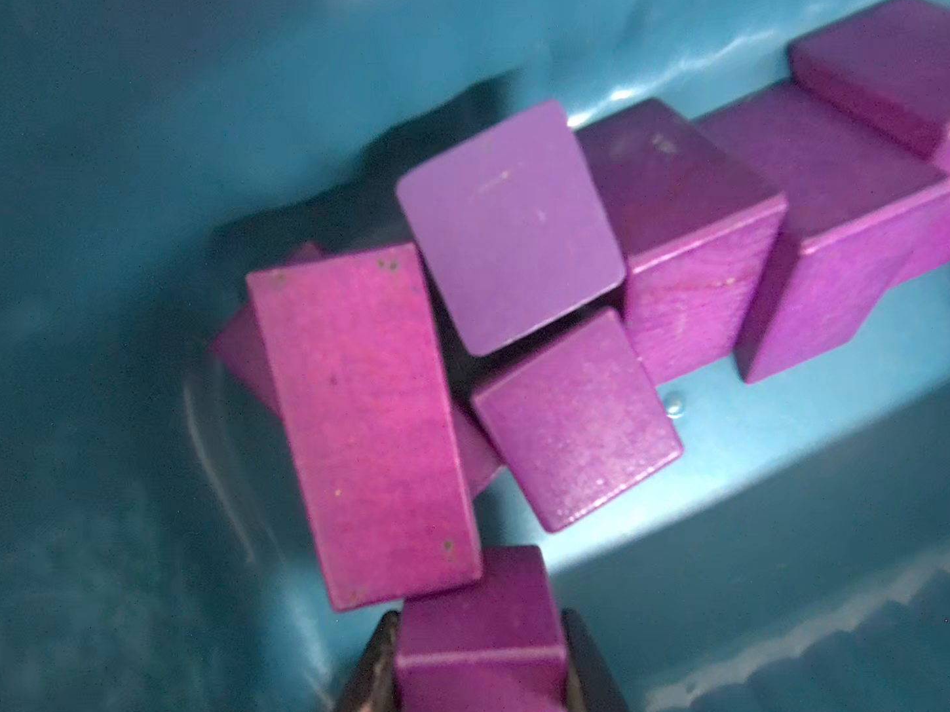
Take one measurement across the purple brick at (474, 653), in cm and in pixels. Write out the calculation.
Actual size ≈ 2.6 cm
Endpoints: (394, 653), (568, 653)
Size in the image = 568 - 394 = 174 px
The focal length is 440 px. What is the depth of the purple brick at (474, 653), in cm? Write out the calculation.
Distance = focal length * actual size / size in the image = 440 * 2.6 / 174 = 6.6 cm
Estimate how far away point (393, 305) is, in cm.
6.6
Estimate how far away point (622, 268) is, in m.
0.066
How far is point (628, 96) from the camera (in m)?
0.089
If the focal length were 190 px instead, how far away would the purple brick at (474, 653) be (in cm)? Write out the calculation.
Distance = focal length * actual size / size in the image = 190 * 2.6 / 174 = 2.8 cm
